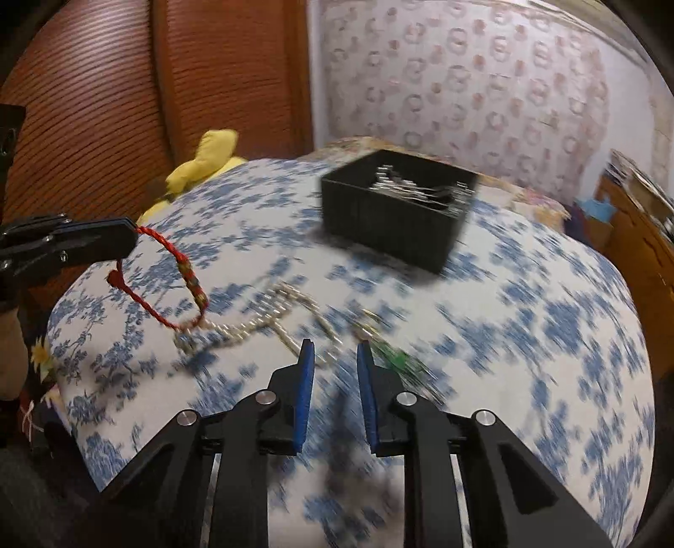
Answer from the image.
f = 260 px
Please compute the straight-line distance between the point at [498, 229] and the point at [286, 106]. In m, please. 1.23 meters.
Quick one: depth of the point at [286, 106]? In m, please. 1.06 meters.
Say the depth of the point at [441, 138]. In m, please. 1.66 meters.
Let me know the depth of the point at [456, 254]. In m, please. 0.23 meters.
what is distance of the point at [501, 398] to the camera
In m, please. 0.13 meters.
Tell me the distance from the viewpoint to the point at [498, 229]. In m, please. 0.26 meters.
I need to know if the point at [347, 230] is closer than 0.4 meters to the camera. Yes.
